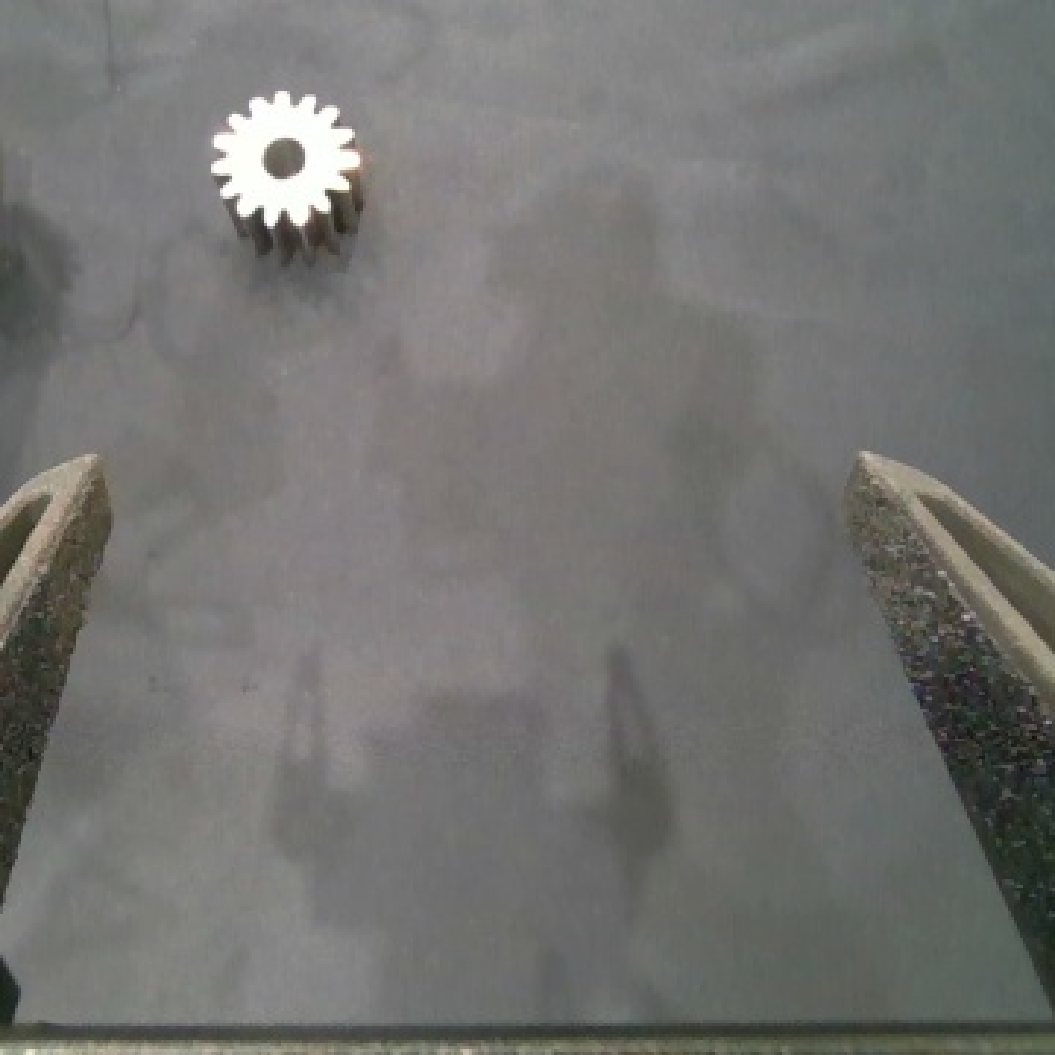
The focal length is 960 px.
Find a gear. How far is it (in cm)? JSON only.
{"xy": [288, 171], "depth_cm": 33.5}
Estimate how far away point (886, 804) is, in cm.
30.9
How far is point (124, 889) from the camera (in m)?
0.320
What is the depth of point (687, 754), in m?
0.315
